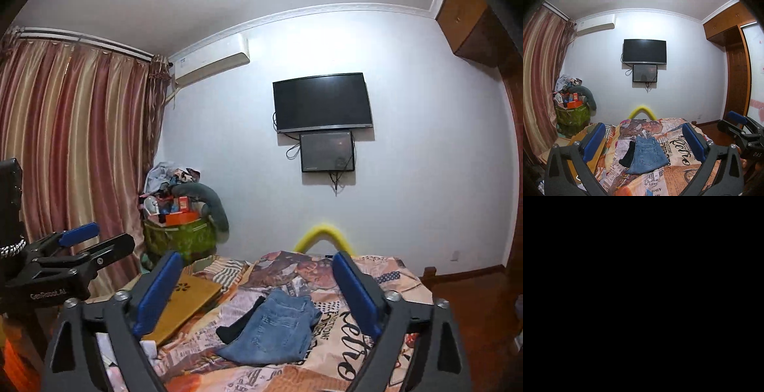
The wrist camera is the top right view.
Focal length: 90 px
camera to the surface at x=640, y=34 distance pls
A rough figure will do.
5 ft.

Let me know the depth of the surface at x=641, y=102. A rough figure will do.
5 ft.

I'm trying to figure out if the surface at x=711, y=104 or the surface at x=593, y=74 is closer to the camera. Which?
The surface at x=593, y=74.

How long would a straight line from the surface at x=641, y=102 to the surface at x=645, y=62 be? A rough figure will do.
2 ft.

The surface at x=618, y=46 is how far from the camera? A rough figure will do.
5 ft.

does the surface at x=598, y=89 exceed 9 ft in distance from the camera
Answer yes or no.
No.

